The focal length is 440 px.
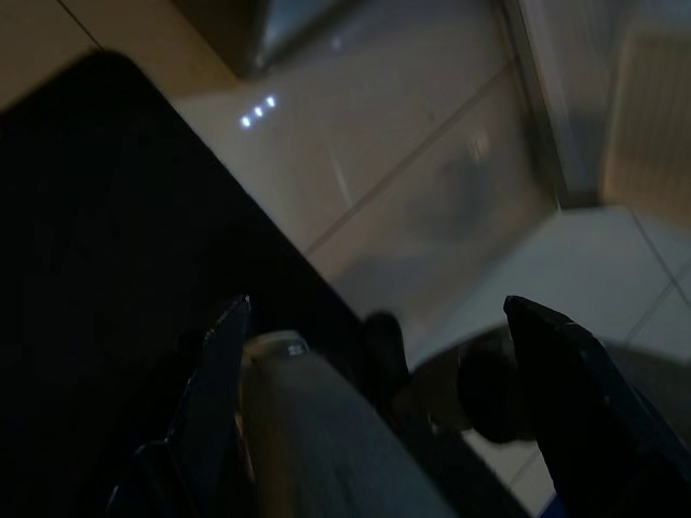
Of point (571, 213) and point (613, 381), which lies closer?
point (613, 381)

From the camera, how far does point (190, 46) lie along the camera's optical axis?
0.611m

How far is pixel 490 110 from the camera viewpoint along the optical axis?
0.783 meters

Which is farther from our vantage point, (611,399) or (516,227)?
(516,227)

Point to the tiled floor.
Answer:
(431,173)

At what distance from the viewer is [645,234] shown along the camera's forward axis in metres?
0.934

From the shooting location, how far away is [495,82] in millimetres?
787

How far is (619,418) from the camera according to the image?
6.9 cm

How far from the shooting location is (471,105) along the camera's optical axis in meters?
0.769

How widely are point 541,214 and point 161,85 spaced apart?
674 millimetres

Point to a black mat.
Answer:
[97, 270]

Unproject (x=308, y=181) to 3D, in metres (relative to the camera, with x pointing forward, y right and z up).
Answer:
(0.658, -0.062, 0.114)

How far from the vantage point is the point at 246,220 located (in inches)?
24.70

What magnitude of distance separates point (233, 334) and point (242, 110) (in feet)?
1.940

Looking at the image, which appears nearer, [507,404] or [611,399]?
[611,399]

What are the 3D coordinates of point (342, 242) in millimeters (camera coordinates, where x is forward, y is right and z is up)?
(672, -10, 24)

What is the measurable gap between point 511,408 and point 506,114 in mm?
597

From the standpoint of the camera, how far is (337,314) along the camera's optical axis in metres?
0.665

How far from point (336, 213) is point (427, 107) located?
0.245 m
